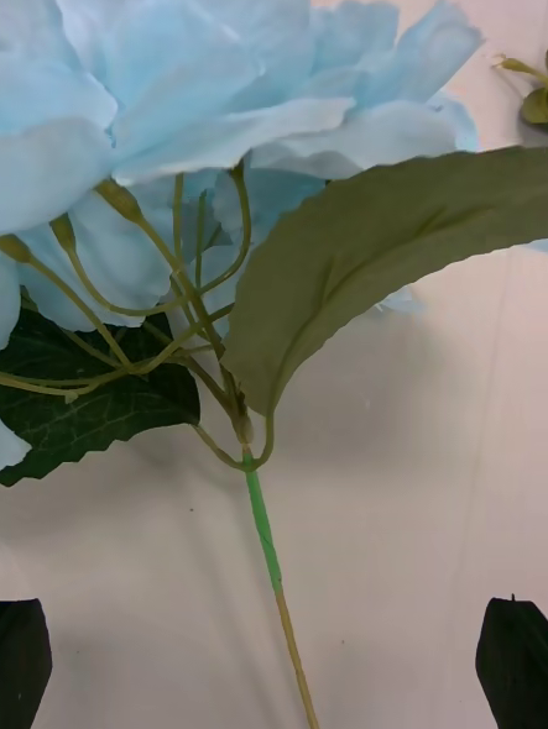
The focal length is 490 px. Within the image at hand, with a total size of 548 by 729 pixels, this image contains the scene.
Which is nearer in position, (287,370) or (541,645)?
(541,645)

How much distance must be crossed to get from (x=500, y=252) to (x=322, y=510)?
0.139 meters

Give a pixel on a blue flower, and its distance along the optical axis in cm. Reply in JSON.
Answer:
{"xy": [132, 114], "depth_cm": 6.8}

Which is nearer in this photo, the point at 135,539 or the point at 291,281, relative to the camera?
the point at 291,281

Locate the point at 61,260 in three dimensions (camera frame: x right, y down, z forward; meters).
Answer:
(-0.039, -0.019, 0.089)

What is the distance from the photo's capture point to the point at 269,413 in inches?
5.17

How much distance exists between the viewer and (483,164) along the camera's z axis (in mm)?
78

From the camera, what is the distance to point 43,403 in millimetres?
111

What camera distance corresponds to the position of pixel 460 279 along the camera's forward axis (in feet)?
0.679

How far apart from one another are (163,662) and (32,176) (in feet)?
0.473

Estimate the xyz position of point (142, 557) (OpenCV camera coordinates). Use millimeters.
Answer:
(-41, 61, 149)

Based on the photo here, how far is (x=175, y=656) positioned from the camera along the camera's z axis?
14.8 cm

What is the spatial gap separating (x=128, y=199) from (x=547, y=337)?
0.204m

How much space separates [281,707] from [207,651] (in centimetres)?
3.3

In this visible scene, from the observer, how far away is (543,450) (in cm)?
21.2

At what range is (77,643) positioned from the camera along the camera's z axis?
140mm

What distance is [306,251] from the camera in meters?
0.092

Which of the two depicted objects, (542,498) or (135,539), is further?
(542,498)
